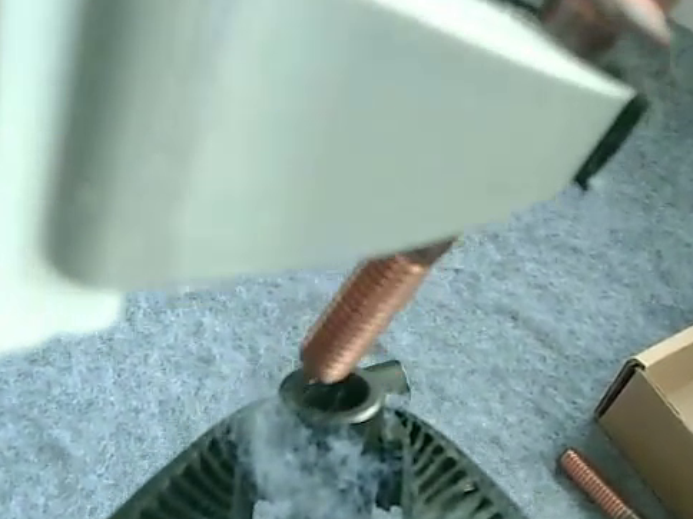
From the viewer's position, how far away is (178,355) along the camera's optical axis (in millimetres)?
251

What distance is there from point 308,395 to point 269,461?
0.50 inches

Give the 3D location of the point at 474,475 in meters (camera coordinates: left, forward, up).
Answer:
(-0.020, 0.099, -0.034)

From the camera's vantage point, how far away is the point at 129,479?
217 millimetres

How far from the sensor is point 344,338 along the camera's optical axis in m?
0.100

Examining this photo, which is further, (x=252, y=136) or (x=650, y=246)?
(x=650, y=246)

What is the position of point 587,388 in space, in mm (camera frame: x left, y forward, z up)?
(-96, 253, -51)

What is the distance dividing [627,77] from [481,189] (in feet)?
0.130

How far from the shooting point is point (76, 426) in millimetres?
229

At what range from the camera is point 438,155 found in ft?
0.140

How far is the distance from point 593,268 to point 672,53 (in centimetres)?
21.9

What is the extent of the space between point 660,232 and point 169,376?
24.0cm

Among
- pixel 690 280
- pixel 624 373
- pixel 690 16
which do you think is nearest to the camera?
pixel 624 373

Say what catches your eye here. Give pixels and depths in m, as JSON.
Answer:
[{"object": "sleeve", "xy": [317, 501], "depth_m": 0.105}]

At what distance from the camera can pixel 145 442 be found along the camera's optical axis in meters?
0.227

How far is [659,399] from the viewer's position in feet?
0.684

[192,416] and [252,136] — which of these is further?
[192,416]

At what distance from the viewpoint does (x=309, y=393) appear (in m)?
0.110
